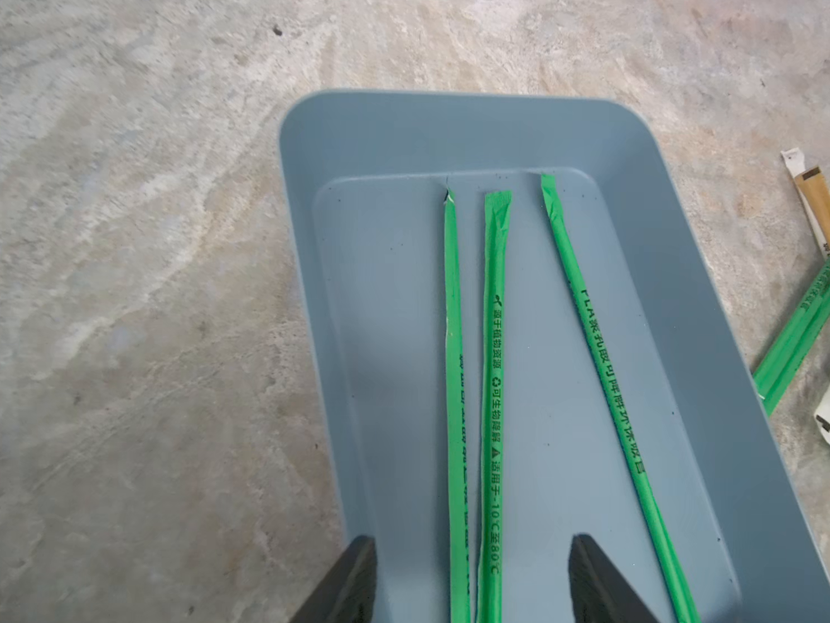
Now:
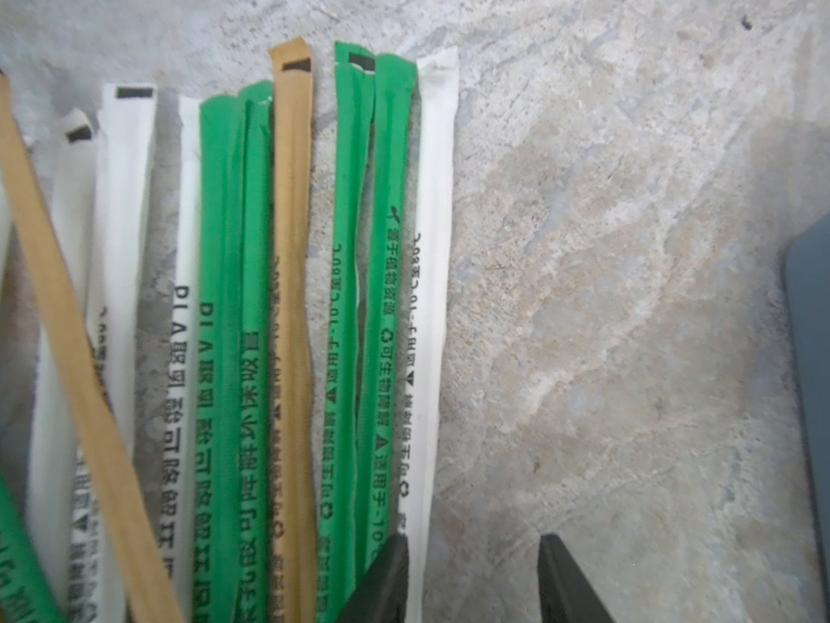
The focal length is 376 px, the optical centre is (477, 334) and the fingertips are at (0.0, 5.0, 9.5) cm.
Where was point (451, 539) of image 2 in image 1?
out of view
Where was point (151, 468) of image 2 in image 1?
out of view
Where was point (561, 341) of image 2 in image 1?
[100, 294]
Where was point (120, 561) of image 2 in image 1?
out of view
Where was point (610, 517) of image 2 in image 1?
[157, 422]
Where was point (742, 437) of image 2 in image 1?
[280, 336]
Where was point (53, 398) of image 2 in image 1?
out of view
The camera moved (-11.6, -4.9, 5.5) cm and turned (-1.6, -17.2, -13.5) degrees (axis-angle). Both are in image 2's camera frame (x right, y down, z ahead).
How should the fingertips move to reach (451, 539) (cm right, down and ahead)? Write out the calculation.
In image 1: out of view, so can't triangulate
Depth ≈ 10.9 cm
Right of the camera ≈ -0.7 cm
Down from the camera ≈ 5.6 cm
Offset = (right, down, depth) - fingertips = (-0.7, 5.6, 10.9) - (0.0, 5.0, 9.5) = (-0.7, 0.6, 1.4) cm
Would closing now pinch that exact spot? maybe
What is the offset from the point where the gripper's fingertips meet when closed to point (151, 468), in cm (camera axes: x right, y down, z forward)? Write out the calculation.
In image 1: out of view, so can't triangulate
Depth ≈ 10.6 cm
Right of the camera ≈ -9.2 cm
Down from the camera ≈ 3.6 cm
Offset = (right, down, depth) - fingertips = (-9.2, 3.6, 10.6) - (0.0, 5.0, 9.5) = (-9.2, -1.4, 1.1) cm
Would closing now pinch that exact spot? no
